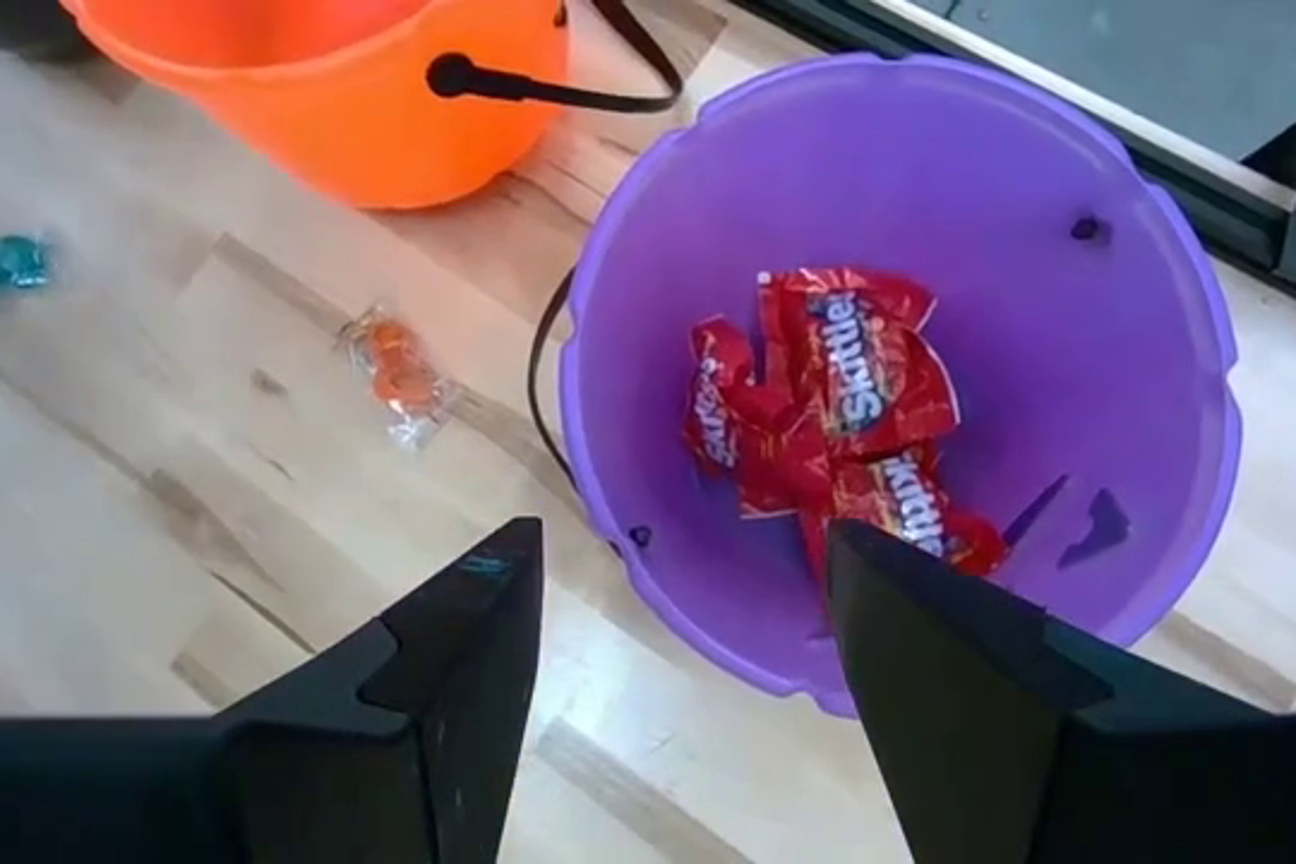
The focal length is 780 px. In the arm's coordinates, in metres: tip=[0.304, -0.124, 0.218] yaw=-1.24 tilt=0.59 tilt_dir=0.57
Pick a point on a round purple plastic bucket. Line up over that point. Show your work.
Round purple plastic bucket: at (908, 166)
Where the gripper would land: (735, 578)
Offset right in the picture ≈ 0.060 m
Offset up in the picture ≈ 0.128 m
Picture right, in the arm's axes = (cos(yaw), sin(yaw)) = (cos(-1.24), sin(-1.24)) = (0.325, -0.946)
Picture up, in the arm's axes = (-sin(yaw), cos(yaw)) = (0.946, 0.325)
Move = offset right × picture right + offset up × picture up = 0.060 × (0.325, -0.946) + 0.128 × (0.946, 0.325) = (0.141, -0.015) m
Target = tip + move = (0.304, -0.124) + (0.141, -0.015) = (0.445, -0.139) m
Distance to move = √(0.141² + (-0.015)²) = 0.142 m
Lined up before moving (within 0.02 m)? 0.142 ≥ 0.02, so no
